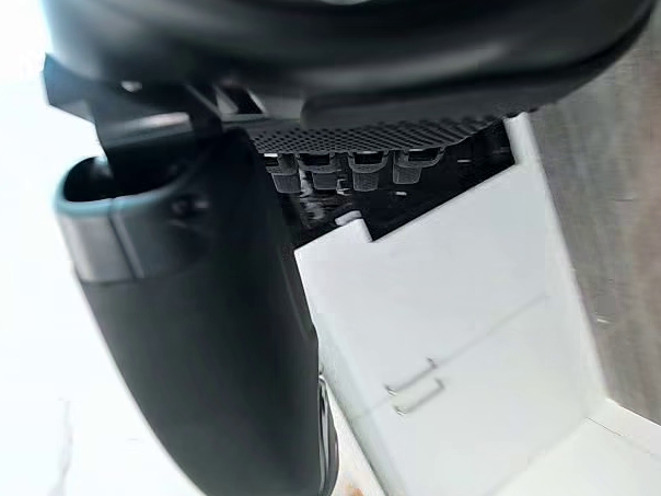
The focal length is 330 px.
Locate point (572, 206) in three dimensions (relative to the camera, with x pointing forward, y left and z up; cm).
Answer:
(84.0, -62.7, 10.7)

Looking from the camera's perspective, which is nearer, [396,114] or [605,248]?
[396,114]

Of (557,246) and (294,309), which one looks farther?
(557,246)

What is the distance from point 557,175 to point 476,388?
59.6cm

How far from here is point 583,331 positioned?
3.177 feet

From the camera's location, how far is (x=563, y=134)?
2.555ft

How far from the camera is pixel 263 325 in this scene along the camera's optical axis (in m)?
0.060

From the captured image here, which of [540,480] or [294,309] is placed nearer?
[294,309]

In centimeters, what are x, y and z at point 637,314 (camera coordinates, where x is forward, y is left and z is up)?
(81.3, -77.8, -16.9)

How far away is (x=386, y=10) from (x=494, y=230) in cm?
90.6

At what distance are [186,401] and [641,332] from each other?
113.9 cm

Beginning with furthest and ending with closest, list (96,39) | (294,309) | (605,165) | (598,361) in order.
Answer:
(598,361) → (605,165) → (294,309) → (96,39)

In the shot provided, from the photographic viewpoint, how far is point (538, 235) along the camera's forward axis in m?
0.891

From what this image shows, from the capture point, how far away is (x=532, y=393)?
930 millimetres

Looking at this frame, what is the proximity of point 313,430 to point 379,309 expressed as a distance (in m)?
0.718

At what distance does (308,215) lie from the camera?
2.303 feet

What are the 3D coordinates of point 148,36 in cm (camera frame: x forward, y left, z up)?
(4.5, 2.4, 2.8)

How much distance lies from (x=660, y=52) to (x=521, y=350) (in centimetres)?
72.5

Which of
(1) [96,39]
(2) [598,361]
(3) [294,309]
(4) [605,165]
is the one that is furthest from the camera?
(2) [598,361]

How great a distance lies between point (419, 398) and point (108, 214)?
0.903m

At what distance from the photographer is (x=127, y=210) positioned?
0.144 ft

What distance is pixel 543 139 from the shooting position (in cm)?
83.2

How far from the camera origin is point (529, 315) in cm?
90.5
